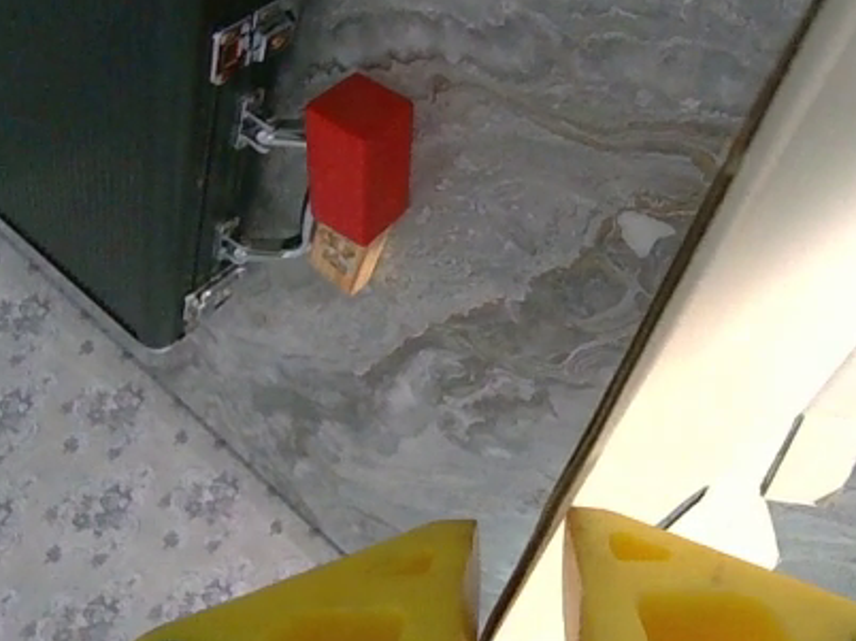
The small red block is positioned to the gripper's left.
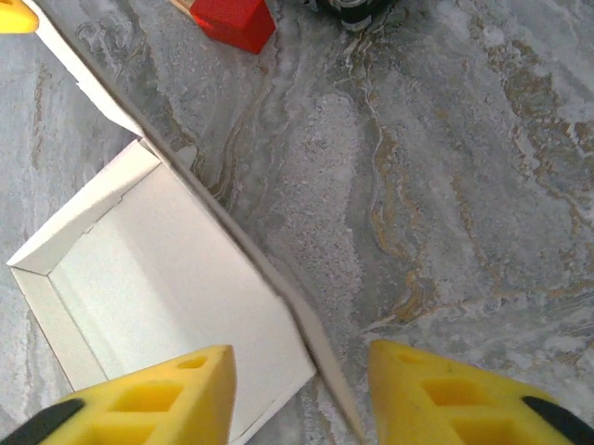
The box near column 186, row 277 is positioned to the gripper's left.
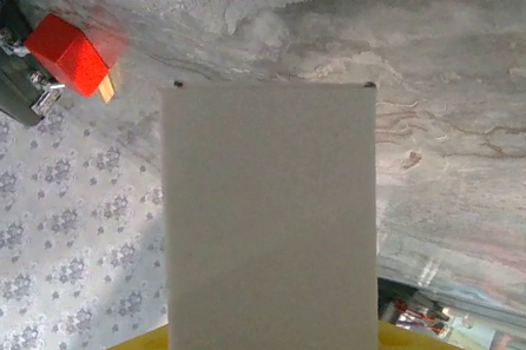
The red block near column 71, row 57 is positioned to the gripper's left.
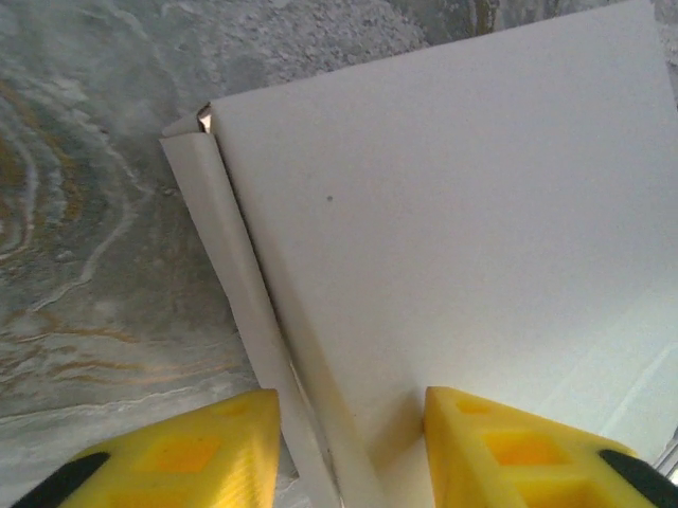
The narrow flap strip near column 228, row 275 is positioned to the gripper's left.
